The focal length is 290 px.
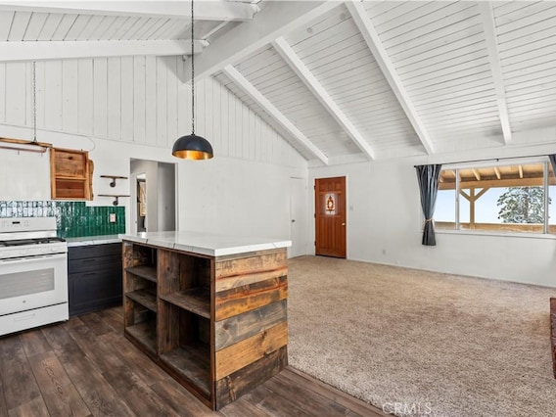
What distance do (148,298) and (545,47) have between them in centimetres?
523

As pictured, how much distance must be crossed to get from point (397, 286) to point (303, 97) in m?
3.75

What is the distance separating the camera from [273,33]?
373 centimetres

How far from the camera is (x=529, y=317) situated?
11.2 feet

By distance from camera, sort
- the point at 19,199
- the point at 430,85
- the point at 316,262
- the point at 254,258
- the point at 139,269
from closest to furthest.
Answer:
the point at 254,258
the point at 139,269
the point at 19,199
the point at 430,85
the point at 316,262

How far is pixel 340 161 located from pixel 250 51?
3.73m

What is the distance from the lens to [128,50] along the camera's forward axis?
13.6 feet

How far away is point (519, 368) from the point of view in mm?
2332

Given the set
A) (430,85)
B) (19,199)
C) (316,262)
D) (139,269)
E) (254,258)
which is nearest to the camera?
(254,258)

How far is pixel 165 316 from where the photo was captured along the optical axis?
2.47 metres

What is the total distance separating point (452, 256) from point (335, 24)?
4626 mm

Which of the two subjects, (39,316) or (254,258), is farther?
(39,316)

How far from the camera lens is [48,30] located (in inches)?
132

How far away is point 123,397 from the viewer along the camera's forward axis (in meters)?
2.01

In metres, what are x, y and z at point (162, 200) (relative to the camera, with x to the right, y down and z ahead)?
(-2.42, -0.18, 6.15)

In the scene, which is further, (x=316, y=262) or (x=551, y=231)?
(x=316, y=262)

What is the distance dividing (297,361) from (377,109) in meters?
4.44

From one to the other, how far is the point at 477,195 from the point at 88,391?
6.29 m

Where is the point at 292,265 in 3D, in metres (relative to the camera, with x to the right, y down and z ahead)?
(0.31, 1.26, 6.40)

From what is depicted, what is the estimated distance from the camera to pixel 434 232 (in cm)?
573

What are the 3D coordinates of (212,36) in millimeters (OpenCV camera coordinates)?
(-1034, -2732, 4644)

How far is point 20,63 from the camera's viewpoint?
144 inches

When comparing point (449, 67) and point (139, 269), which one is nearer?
point (139, 269)
